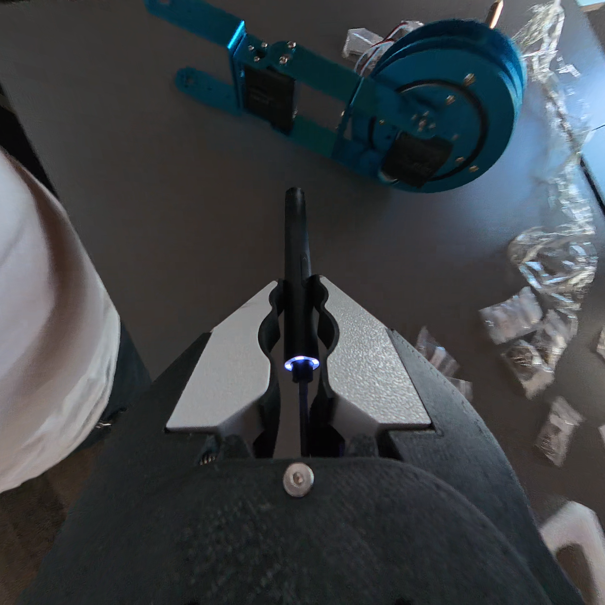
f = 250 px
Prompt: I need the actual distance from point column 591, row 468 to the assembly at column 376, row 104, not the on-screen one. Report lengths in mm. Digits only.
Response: 445

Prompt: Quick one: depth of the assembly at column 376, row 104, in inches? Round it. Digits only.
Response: 7

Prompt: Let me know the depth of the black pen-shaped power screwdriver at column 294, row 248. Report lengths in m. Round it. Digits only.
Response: 0.15

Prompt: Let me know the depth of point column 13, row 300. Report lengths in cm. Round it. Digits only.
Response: 18

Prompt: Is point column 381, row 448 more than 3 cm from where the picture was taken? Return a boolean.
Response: True

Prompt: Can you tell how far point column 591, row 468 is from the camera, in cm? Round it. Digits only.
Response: 29

